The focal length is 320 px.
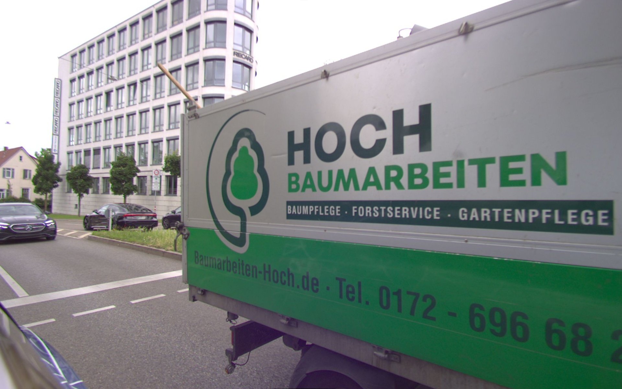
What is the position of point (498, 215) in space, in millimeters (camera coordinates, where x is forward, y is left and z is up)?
(1155, -685, -77)

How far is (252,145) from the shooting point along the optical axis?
202cm

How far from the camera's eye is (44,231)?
43.0ft

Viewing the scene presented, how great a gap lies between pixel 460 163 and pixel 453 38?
1.52 ft

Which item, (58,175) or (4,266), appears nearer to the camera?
(4,266)

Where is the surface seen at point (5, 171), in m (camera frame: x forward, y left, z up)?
(58.95, 54.86, 3.88)

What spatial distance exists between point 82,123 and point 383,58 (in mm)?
53580

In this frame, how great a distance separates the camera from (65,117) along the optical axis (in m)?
47.5

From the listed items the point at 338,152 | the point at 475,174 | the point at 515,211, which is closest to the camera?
the point at 515,211

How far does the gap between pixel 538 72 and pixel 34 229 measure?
54.3 feet

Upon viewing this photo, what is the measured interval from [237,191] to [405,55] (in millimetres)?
1319

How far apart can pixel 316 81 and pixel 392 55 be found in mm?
406

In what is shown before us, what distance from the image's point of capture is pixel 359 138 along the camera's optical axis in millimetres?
1395

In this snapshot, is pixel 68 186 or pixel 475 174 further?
pixel 68 186

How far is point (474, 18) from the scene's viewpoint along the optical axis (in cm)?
114

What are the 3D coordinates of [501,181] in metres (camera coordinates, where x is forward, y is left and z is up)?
(1.12, -0.67, 0.04)

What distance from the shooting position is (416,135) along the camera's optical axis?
1295 millimetres

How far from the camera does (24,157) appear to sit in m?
61.2

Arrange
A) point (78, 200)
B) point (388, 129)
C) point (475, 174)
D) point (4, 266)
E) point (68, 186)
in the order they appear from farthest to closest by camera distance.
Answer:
point (68, 186) → point (78, 200) → point (4, 266) → point (388, 129) → point (475, 174)

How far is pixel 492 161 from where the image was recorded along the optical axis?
3.64 feet

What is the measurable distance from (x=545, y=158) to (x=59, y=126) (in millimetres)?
60961

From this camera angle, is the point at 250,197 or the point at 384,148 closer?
the point at 384,148

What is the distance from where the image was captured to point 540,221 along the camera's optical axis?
3.59 feet
